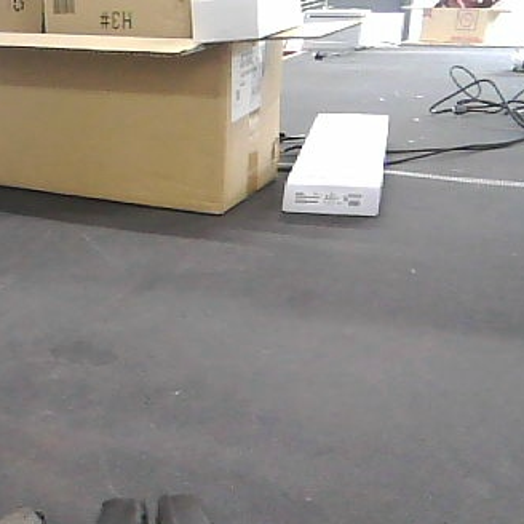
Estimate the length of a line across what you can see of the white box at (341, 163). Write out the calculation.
Physical span ≈ 13.6 cm
Endpoints: (296, 161), (383, 166)
Apparent span = √((383 − 296)² + (166 − 161)²) = 87 px
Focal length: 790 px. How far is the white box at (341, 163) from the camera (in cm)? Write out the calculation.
Distance = focal length × physical span / apparent span = 790 × 13.6 / 87 = 123.5 cm
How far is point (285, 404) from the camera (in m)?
0.689
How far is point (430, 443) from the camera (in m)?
0.631
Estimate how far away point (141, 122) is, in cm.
118.8
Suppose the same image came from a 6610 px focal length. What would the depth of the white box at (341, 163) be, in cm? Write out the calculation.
Distance = focal length × physical span / apparent span = 6610 × 13.6 / 87 = 1033.3 cm
